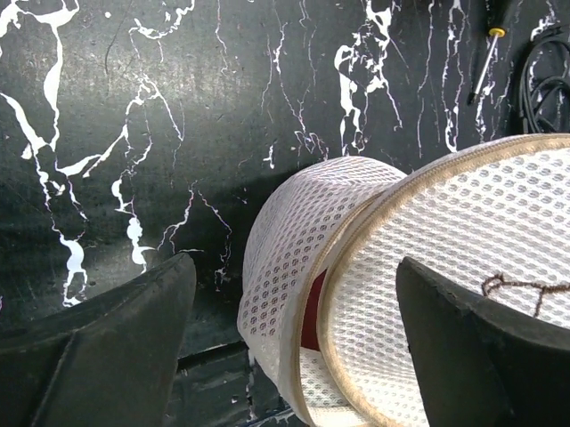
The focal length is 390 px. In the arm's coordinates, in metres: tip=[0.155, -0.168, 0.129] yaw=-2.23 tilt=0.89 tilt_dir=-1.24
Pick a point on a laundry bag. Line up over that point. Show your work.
Laundry bag: at (541, 215)
Going straight down, the gripper lands at: (191, 218)
Error right in the picture ≈ 0.070 m
Error up in the picture ≈ 0.020 m
Picture right, in the arm's axes = (cos(yaw), sin(yaw)) = (cos(-2.23), sin(-2.23)) = (-0.612, -0.790)
Picture up, in the arm's axes = (-sin(yaw), cos(yaw)) = (0.790, -0.612)
Move = error right * picture right + error up * picture up = 0.070 * (-0.612, -0.790) + 0.020 * (0.790, -0.612) = (-0.027, -0.068) m
Target = tip + move = (0.155, -0.168) + (-0.027, -0.068) = (0.128, -0.236) m
Length of the move = sqrt((-0.027)^2 + (-0.068)^2) = 0.073 m
Lined up to begin with (within 0.02 m)? 0.073 >= 0.02, so no
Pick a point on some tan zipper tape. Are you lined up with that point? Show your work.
Tan zipper tape: at (531, 144)
Going straight down, the gripper lands at: (191, 218)
Error right in the picture ≈ 0.058 m
Error up in the picture ≈ 0.045 m
Picture right, in the arm's axes = (cos(yaw), sin(yaw)) = (cos(-2.23), sin(-2.23)) = (-0.612, -0.790)
Picture up, in the arm's axes = (-sin(yaw), cos(yaw)) = (0.790, -0.612)
Move = error right * picture right + error up * picture up = 0.058 * (-0.612, -0.790) + 0.045 * (0.790, -0.612) = (0.000, -0.073) m
Target = tip + move = (0.155, -0.168) + (0.000, -0.073) = (0.155, -0.241) m
Length of the move = sqrt(0.000^2 + (-0.073)^2) = 0.073 m
Lined up (within 0.02 m)? 0.073 >= 0.02, so no
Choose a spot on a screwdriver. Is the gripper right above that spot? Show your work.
Screwdriver: at (497, 26)
Going straight down, the gripper lands at: (191, 218)
Error right in the picture ≈ 0.308 m
Error up in the picture ≈ 0.167 m
Picture right, in the arm's axes = (cos(yaw), sin(yaw)) = (cos(-2.23), sin(-2.23)) = (-0.612, -0.790)
Picture up, in the arm's axes = (-sin(yaw), cos(yaw)) = (0.790, -0.612)
Move = error right * picture right + error up * picture up = 0.308 * (-0.612, -0.790) + 0.167 * (0.790, -0.612) = (-0.057, -0.346) m
Target = tip + move = (0.155, -0.168) + (-0.057, -0.346) = (0.098, -0.514) m
Length of the move = sqrt((-0.057)^2 + (-0.346)^2) = 0.351 m
Lined up (within 0.02 m)? 0.351 >= 0.02, so no
